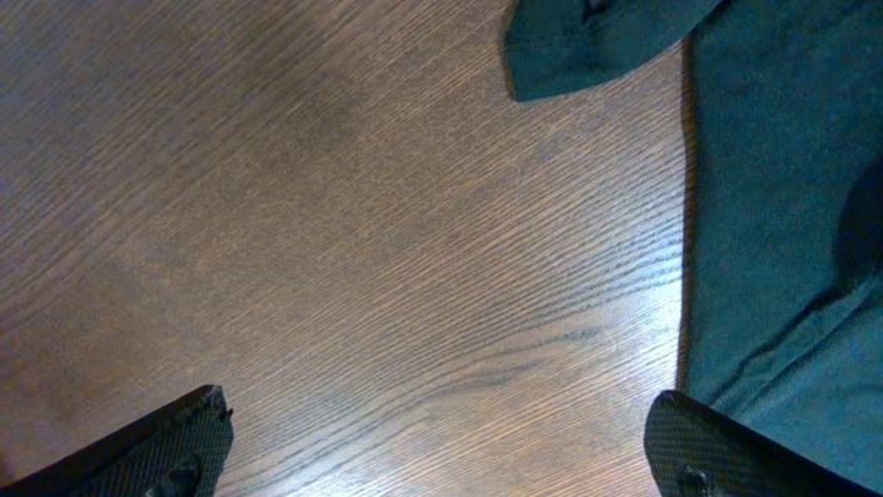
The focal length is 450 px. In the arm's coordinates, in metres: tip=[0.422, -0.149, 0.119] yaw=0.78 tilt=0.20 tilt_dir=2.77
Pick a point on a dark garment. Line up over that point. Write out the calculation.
Dark garment: pixel (787, 62)
Going straight down, the gripper lands at: (460, 256)
Gap right in the picture ≈ 0.132 m
Gap up in the picture ≈ 0.088 m
Picture right, in the arm's axes = (cos(yaw), sin(yaw)) = (cos(0.78), sin(0.78)) = (0.711, 0.703)
Picture up, in the arm's axes = (-sin(yaw), cos(yaw)) = (-0.703, 0.711)
Move = gap right × picture right + gap up × picture up = 0.132 × (0.711, 0.703) + 0.088 × (-0.703, 0.711) = (0.032, 0.155) m
Target = tip + move = (0.422, -0.149) + (0.032, 0.155) = (0.454, 0.006) m
Length of the move = √(0.032² + 0.155²) = 0.158 m
Lined up before the move (within 0.02 m)? 0.158 ≥ 0.02, so no
